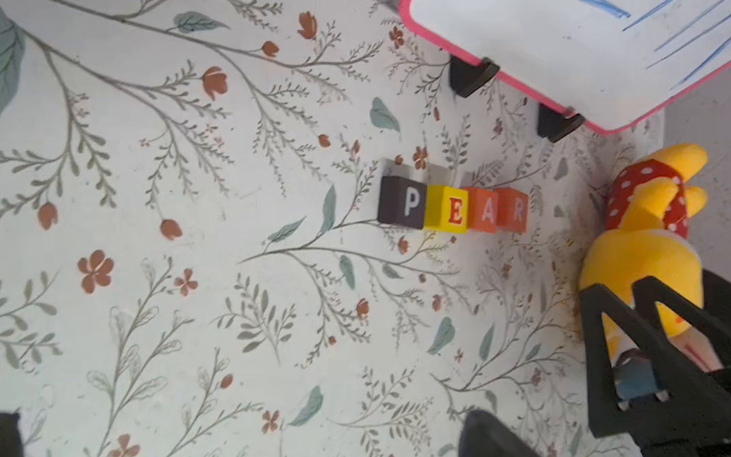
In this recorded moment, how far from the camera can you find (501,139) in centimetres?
41.9

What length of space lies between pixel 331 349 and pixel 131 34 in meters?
0.203

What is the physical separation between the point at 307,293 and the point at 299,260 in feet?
0.065

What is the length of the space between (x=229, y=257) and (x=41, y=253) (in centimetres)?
9.1

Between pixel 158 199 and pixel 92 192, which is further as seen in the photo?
pixel 158 199

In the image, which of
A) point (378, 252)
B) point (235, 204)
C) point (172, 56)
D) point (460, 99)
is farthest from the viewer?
point (460, 99)

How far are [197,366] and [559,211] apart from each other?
38.5 centimetres

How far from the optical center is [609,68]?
0.414 m

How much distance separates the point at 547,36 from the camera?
0.350m

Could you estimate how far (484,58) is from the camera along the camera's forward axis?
345 millimetres

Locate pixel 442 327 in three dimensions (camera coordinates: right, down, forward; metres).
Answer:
(0.050, 0.067, 0.373)

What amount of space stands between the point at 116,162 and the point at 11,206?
0.152 feet

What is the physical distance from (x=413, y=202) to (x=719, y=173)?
0.584 m

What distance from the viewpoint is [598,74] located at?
416 millimetres

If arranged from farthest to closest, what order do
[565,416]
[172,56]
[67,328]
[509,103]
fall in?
1. [565,416]
2. [509,103]
3. [172,56]
4. [67,328]

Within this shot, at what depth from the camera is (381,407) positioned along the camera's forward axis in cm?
32.9

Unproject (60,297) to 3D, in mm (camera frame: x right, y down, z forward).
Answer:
(-130, 29, 176)

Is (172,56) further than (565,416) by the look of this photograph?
No

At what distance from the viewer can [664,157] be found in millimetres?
532

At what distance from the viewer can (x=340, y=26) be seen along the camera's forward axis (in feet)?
0.922

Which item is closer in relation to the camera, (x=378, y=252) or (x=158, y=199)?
(x=158, y=199)

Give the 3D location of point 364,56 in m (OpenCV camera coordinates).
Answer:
(-0.003, -0.105, 0.298)

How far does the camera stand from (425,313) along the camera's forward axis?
35.8 centimetres
